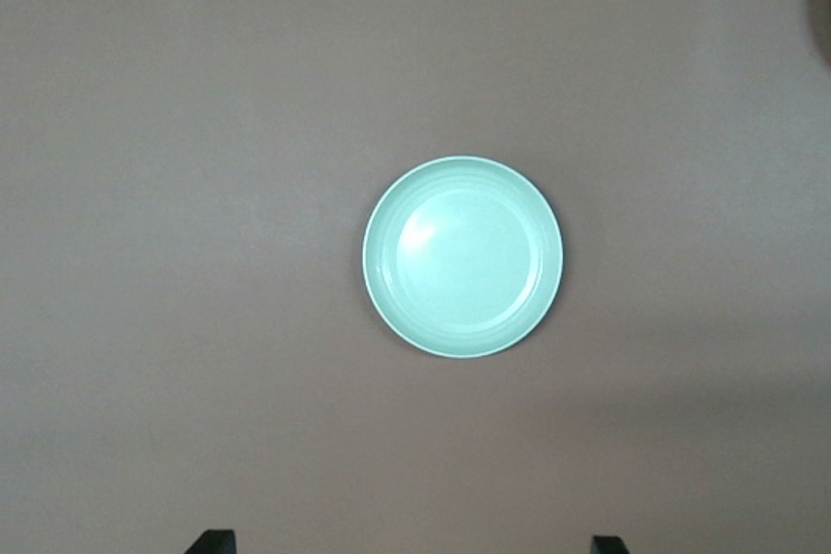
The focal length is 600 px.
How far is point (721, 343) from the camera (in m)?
0.627
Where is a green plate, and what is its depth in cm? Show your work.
Location: (462, 256)
Edge pixels: (362, 257), (563, 257)
Size in pixels = 563 - 362 = 201 px
Real size ~ 20.2 cm
Distance from the camera = focal length * real size / size in pixels = 600 * 20.2 / 201 = 60.3 cm
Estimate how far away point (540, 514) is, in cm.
66.2
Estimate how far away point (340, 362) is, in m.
0.647
